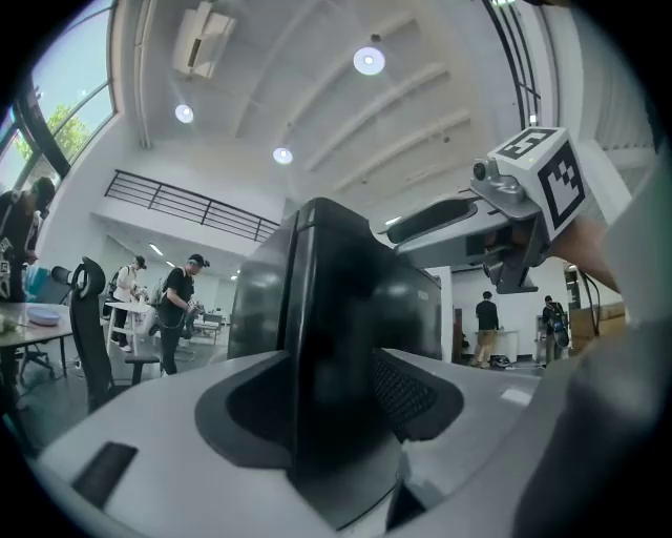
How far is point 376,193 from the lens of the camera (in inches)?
245.01

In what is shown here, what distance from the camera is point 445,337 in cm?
175.3

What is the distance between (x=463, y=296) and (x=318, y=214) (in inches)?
198.29

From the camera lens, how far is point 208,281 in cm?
552.3

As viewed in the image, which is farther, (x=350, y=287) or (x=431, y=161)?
(x=431, y=161)

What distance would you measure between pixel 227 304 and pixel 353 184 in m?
7.329

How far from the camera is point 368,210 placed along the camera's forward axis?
7168 millimetres

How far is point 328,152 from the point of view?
4705 millimetres

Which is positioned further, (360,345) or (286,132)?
(286,132)

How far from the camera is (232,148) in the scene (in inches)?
148.88

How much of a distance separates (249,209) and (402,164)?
5.380 meters

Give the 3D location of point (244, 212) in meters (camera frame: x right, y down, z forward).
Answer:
(-2.623, -1.659, 4.073)

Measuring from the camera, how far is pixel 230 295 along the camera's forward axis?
6.136 m

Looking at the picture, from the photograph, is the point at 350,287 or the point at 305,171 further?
the point at 305,171

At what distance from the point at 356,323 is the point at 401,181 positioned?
6.937 metres

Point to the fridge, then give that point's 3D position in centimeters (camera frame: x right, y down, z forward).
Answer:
(336, 306), at (0.1, 2.6, 11.3)

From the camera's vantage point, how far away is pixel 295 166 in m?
5.307

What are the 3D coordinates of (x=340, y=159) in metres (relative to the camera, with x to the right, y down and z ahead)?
(0.207, -3.996, 5.022)
